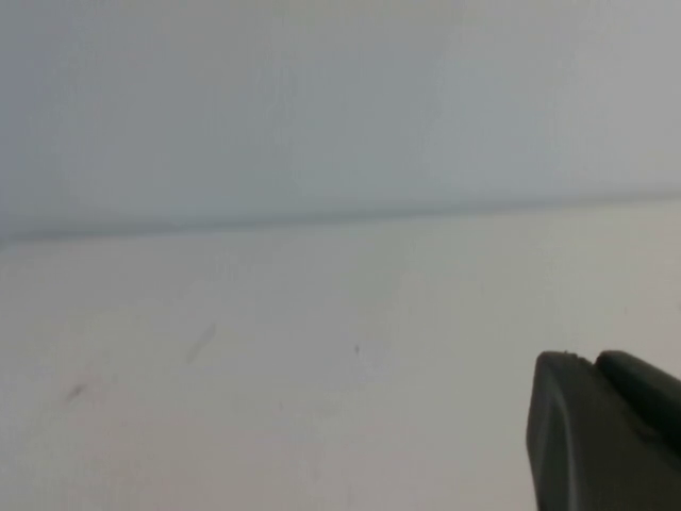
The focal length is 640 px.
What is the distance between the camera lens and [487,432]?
34.8 cm

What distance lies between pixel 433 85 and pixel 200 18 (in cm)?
20.9

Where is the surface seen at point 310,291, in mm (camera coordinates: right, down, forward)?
(-22, 17, 520)

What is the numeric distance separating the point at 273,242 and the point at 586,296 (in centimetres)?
28.6

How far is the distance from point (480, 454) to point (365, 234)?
1.056ft

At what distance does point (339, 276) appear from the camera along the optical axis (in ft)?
1.77

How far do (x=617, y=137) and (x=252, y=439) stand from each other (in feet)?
1.46

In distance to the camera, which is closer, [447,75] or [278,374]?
[278,374]

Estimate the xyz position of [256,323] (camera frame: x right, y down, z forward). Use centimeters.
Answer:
(-5.9, 4.0, 48.0)

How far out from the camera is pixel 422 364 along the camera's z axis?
41.5 cm

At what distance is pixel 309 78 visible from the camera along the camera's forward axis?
0.57 metres

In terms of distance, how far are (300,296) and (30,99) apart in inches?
12.12

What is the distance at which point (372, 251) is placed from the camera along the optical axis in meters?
0.58

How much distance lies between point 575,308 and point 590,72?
0.23m

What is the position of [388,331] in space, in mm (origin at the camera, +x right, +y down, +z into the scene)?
(37, 44, 456)

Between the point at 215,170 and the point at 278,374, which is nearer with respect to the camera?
the point at 278,374

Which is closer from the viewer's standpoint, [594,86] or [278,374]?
[278,374]

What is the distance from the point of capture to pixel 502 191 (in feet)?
2.05

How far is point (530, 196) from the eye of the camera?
0.63 meters

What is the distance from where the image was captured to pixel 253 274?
1.825ft

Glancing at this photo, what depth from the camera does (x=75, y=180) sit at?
0.62 metres
